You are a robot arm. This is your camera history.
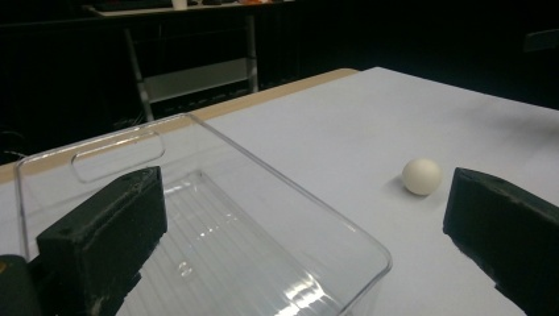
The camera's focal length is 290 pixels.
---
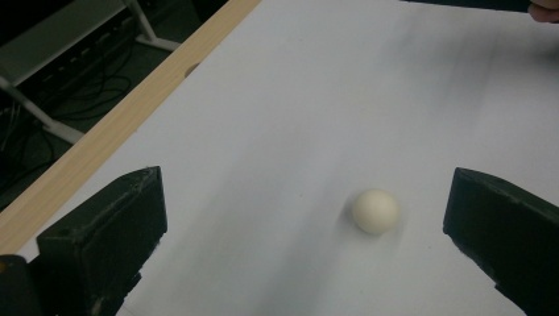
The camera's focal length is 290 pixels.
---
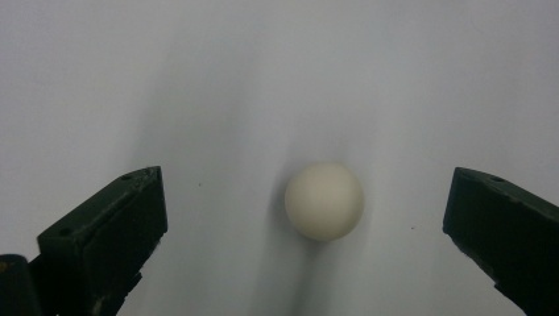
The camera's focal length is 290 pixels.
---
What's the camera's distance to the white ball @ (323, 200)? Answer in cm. The z-distance from the camera to the white ball @ (323, 200) is 13.1 centimetres.
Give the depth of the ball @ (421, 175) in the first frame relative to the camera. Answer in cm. The ball @ (421, 175) in the first frame appears at a camera distance of 29.8 centimetres.
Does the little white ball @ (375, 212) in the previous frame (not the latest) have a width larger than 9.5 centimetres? no
